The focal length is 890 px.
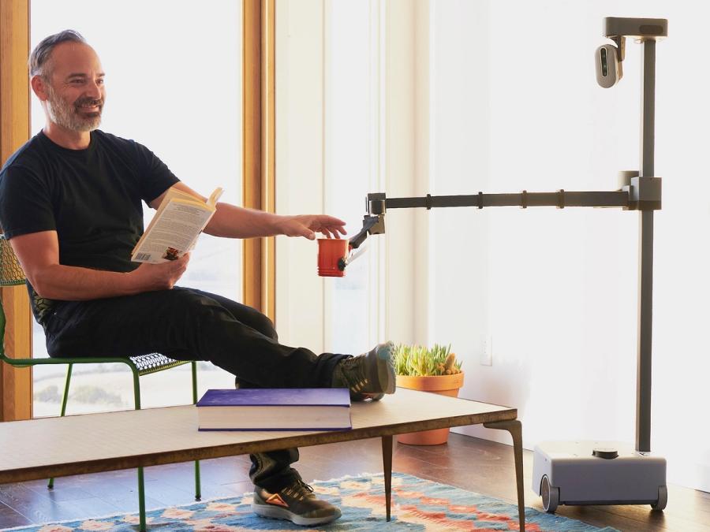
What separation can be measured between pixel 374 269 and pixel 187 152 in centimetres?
92

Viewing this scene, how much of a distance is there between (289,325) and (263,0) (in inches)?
52.4

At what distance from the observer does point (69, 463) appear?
1262mm

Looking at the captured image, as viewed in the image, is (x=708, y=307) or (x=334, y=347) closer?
(x=708, y=307)

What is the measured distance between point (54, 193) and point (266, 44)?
1619 millimetres

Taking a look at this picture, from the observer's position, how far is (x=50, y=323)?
2.18m

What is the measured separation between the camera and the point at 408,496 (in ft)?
8.11

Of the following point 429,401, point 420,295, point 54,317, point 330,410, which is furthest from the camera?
point 420,295

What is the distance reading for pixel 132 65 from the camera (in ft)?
11.0

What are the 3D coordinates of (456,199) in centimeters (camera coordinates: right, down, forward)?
(26, -17, 229)

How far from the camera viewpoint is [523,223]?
3.22 metres

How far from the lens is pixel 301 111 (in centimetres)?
371

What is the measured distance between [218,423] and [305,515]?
2.51ft

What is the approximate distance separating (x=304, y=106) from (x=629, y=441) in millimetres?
1870

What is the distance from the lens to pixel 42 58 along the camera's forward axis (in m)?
2.31

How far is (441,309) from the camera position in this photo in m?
3.58

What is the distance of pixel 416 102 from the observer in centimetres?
379

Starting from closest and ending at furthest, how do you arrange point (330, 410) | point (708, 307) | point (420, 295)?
point (330, 410)
point (708, 307)
point (420, 295)

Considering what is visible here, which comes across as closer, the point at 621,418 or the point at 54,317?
the point at 54,317

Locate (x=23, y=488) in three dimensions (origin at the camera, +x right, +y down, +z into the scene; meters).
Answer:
(-0.98, 0.65, 2.62)

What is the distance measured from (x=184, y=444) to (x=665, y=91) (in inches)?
78.0

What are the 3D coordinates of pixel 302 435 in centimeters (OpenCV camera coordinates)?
(-9, 28, 147)

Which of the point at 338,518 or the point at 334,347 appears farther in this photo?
the point at 334,347
